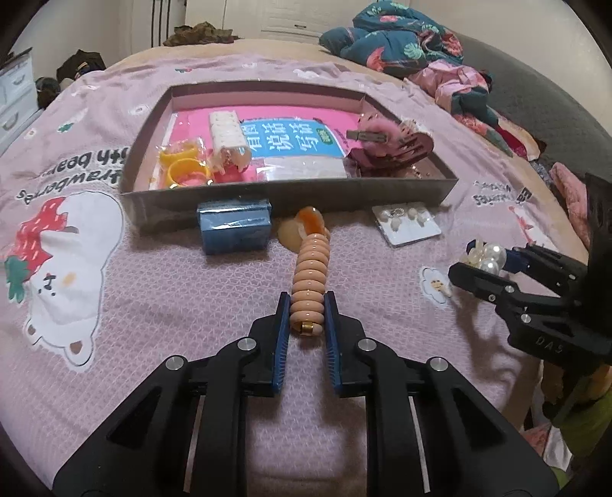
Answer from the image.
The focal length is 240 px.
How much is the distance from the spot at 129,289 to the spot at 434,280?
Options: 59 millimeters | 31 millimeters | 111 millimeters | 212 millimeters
212 millimeters
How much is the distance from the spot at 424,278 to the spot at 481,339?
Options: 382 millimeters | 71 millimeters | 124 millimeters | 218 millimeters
71 millimeters
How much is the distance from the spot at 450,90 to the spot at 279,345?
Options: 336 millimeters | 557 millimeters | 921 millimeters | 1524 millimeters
921 millimeters
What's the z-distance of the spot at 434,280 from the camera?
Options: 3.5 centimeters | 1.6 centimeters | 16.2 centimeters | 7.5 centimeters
16.2 centimeters
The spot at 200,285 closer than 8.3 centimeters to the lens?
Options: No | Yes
No
